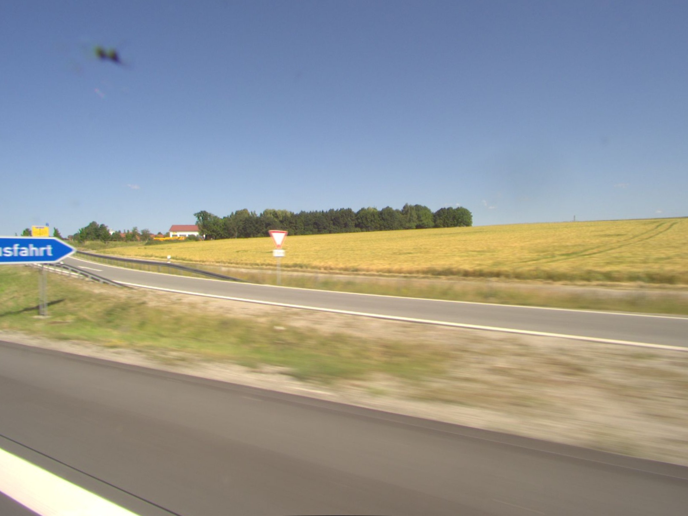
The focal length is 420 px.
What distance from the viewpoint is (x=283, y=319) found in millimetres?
10729

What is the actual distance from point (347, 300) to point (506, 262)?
25.4 meters

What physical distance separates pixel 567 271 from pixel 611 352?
24.6 metres

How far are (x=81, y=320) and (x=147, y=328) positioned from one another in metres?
3.30

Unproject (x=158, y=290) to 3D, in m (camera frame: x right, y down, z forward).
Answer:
(-7.76, 1.29, 17.44)

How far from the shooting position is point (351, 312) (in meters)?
11.3

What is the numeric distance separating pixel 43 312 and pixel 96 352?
11203 mm

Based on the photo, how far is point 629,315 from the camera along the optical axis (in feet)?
37.9

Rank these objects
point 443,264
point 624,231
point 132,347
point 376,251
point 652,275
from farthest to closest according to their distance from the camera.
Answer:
point 624,231
point 376,251
point 443,264
point 652,275
point 132,347

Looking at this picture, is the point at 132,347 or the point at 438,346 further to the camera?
the point at 132,347

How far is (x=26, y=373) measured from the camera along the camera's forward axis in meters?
5.98

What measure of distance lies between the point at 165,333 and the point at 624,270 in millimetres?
28045

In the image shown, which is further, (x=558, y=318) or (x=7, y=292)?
(x=7, y=292)

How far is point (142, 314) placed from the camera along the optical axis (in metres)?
13.6

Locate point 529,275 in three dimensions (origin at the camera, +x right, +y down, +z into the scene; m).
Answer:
(13.19, 1.22, 30.32)

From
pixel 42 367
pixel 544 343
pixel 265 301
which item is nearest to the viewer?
pixel 42 367

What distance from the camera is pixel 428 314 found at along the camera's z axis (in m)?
11.2

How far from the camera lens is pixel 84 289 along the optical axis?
1941 centimetres

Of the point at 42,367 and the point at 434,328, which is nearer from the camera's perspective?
the point at 42,367

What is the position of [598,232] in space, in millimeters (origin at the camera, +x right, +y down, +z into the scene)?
(45284, -4251, 76111)

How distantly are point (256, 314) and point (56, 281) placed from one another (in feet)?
59.1

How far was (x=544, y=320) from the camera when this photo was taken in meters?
10.2

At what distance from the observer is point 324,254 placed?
6392cm
